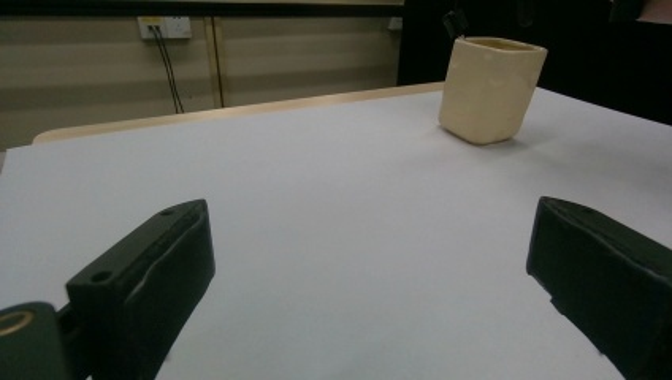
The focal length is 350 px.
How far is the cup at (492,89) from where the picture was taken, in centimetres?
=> Its depth is about 37.0 centimetres.
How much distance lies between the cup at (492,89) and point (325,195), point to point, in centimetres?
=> roughly 22.2 centimetres
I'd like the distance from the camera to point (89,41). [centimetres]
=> Maybe 115.1 centimetres.
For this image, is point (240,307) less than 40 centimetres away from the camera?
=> yes
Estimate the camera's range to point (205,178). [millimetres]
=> Looks like 316 millimetres.
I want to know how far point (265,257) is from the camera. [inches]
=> The depth is 9.3 inches.
